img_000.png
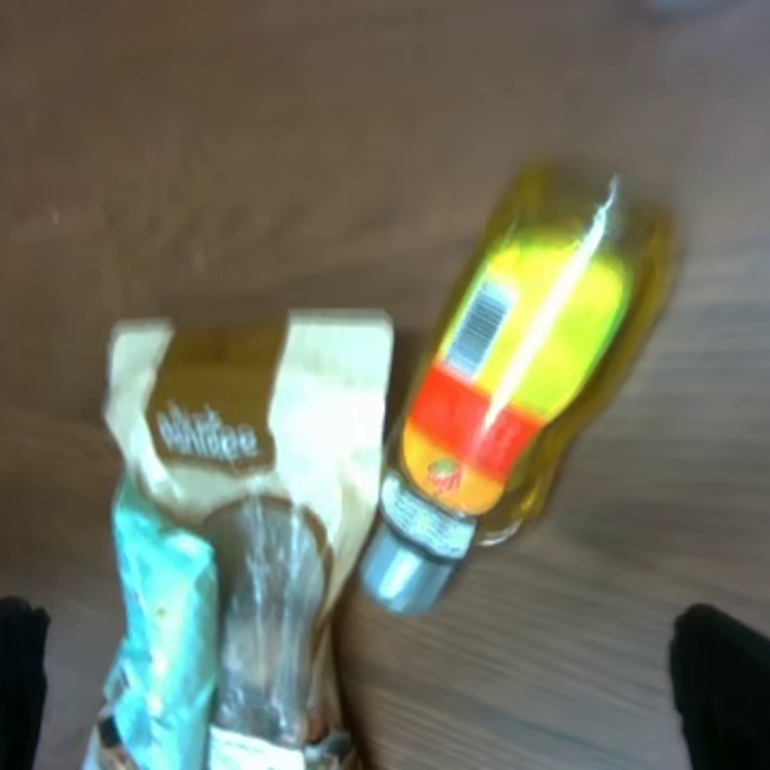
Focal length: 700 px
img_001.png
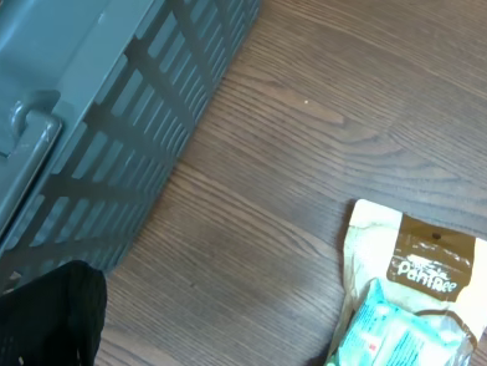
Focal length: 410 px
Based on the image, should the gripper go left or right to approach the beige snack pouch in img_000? Left.
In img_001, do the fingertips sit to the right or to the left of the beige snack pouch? Left.
